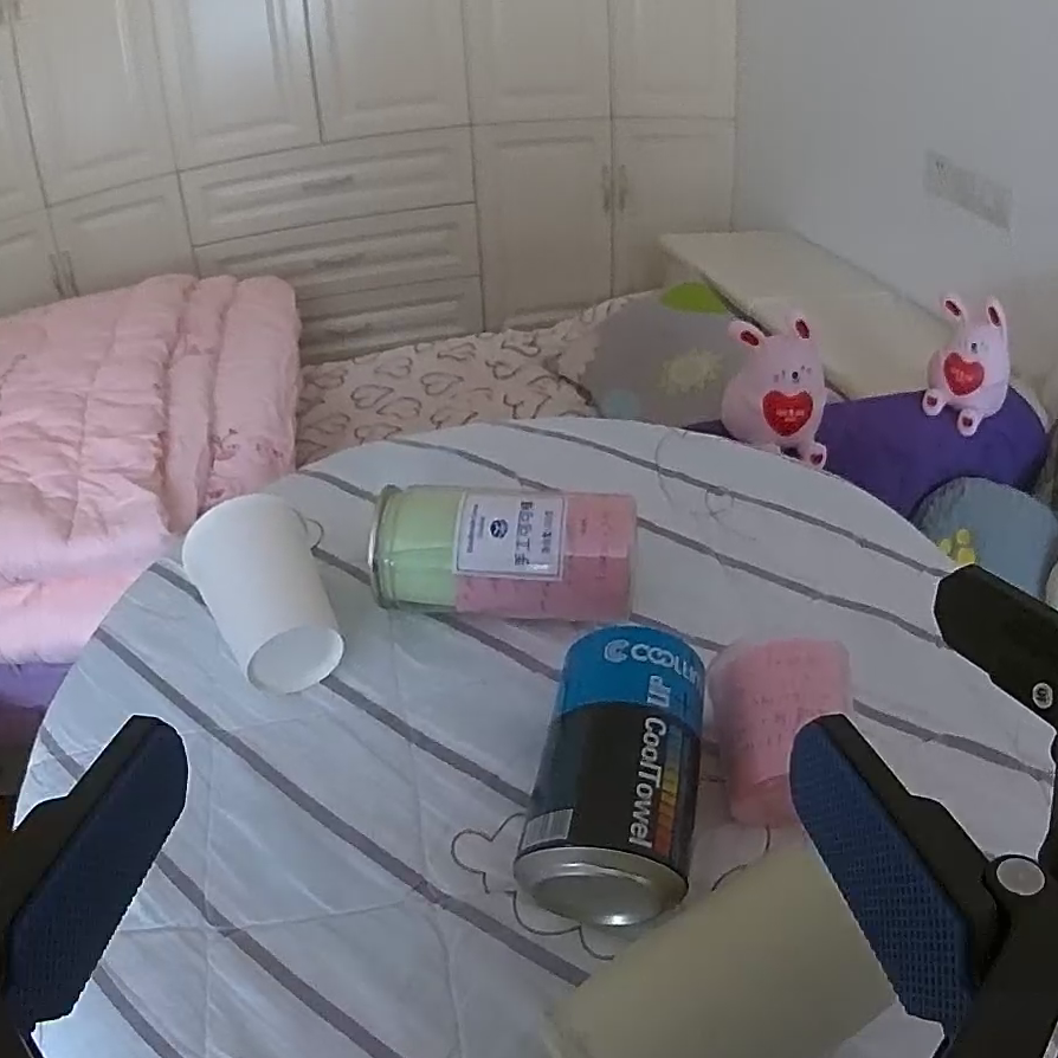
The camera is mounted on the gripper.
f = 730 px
If a gripper meant to grasp the leftmost of the white paper cup located at 246,552 or the pink cup located at 766,685 in the image slipped onto the other one, which did it end up grasping?
[A] the white paper cup
[B] the pink cup
B
When adding a border on one side to centre the purple cushion located at 897,451, which side is left without a border, right or left?
[A] left
[B] right
A
Which is horizontally closer to the right edge of the image, the white paper cup located at 246,552 or the white cylinder located at 759,979?
[A] the white paper cup
[B] the white cylinder
B
With two side-by-side cameras at this spot, which would have the smaller pixel offset between views: the white cylinder located at 759,979 or the white paper cup located at 246,552?
[A] the white paper cup
[B] the white cylinder
A
One statement says the white cylinder located at 759,979 is right of the image centre; another says it is left. Which should be accepted, the first or the second?
[A] the first
[B] the second
A
